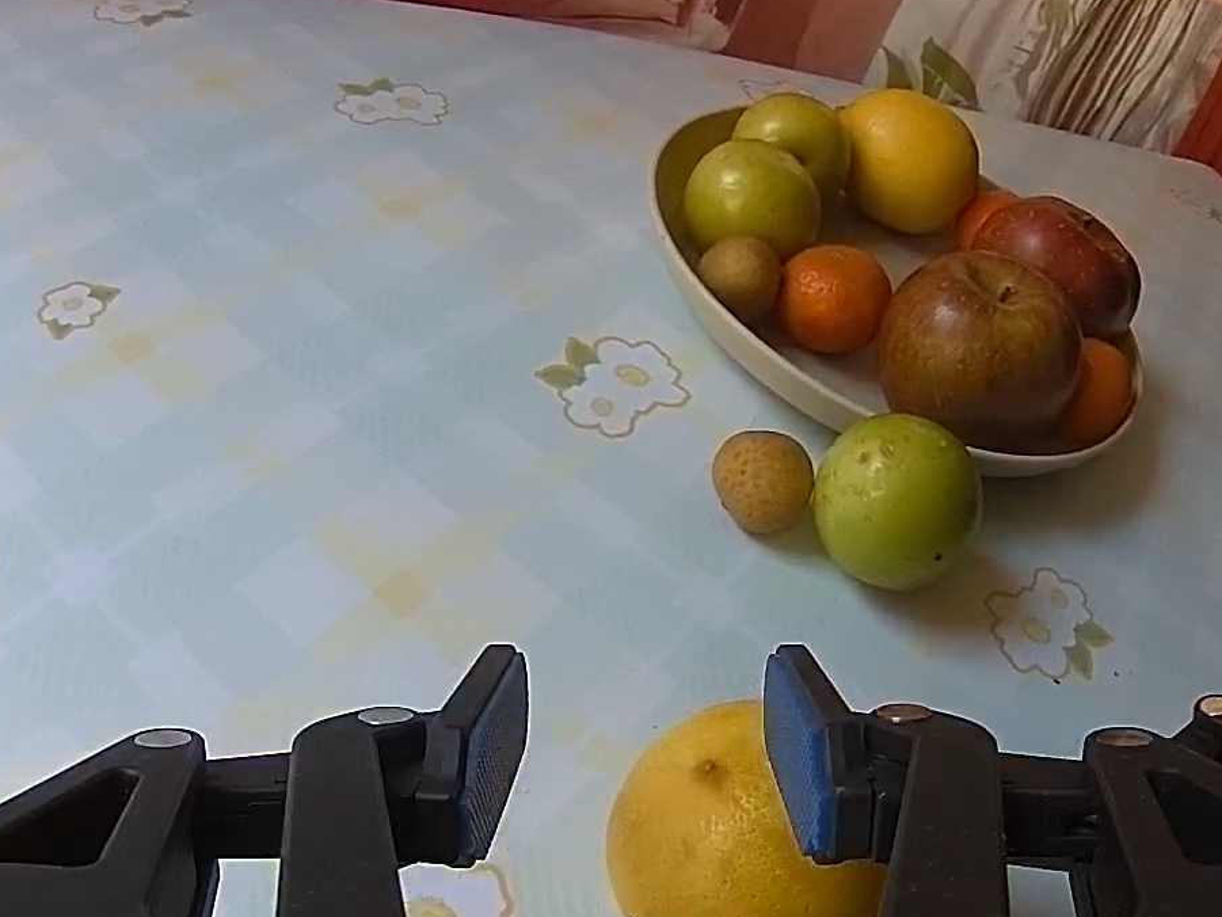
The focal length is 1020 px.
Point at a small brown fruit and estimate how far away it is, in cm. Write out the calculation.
Pixel: (764, 480)
Edge pixels: (762, 430), (762, 537)
Apparent size = 537 − 430 = 107 px
Actual size ≈ 2.8 cm
Distance from the camera = focal length × actual size / apparent size = 1020 × 2.8 / 107 = 26.7 cm
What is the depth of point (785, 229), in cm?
32.7
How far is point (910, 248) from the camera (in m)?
0.39
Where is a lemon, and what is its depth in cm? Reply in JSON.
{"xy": [716, 824], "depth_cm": 14.4}
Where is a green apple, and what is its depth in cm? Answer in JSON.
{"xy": [895, 501], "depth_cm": 24.2}
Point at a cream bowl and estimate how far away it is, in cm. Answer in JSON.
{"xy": [669, 193], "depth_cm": 33.2}
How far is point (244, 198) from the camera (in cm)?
31.0
